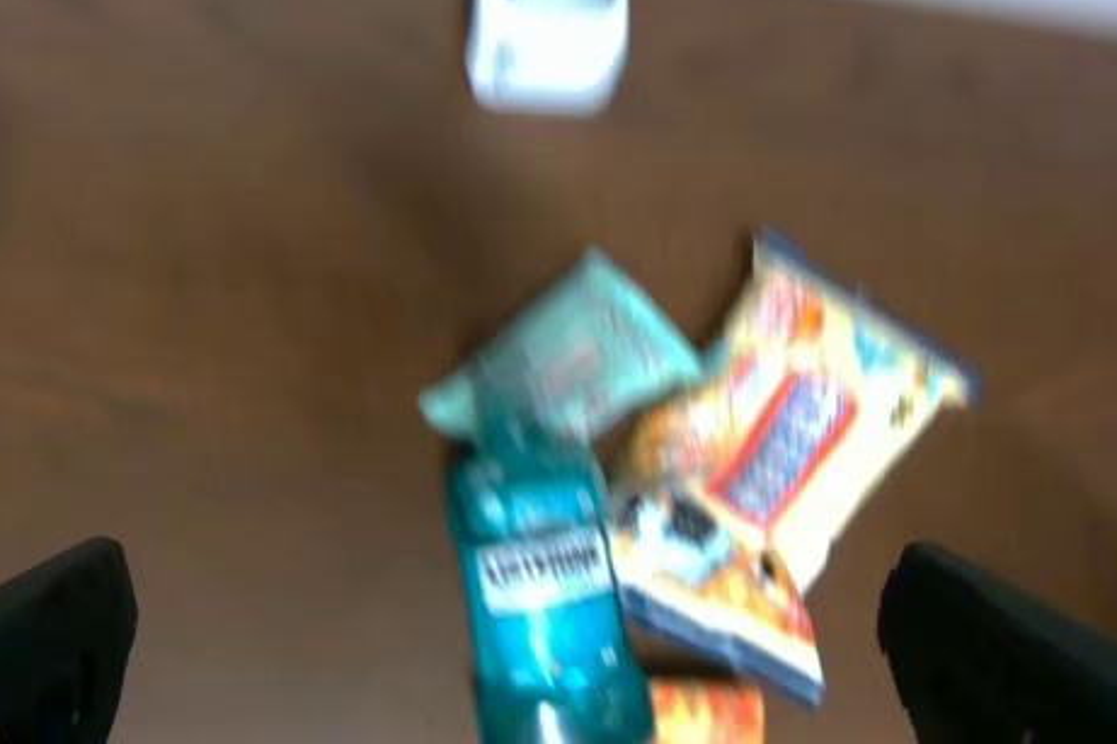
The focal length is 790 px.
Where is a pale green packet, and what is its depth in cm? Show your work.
Position in the image: (589, 355)
Opposite edges: (509, 324), (601, 431)
Apparent size = √((601 − 509)² + (431 − 324)²) = 141 px
Real size ≈ 7.2 cm
Depth = focal length × real size ÷ apparent size = 790 × 7.2 ÷ 141 = 40.3 cm
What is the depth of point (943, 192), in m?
0.53
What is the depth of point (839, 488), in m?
0.38
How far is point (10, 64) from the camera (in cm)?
41.2
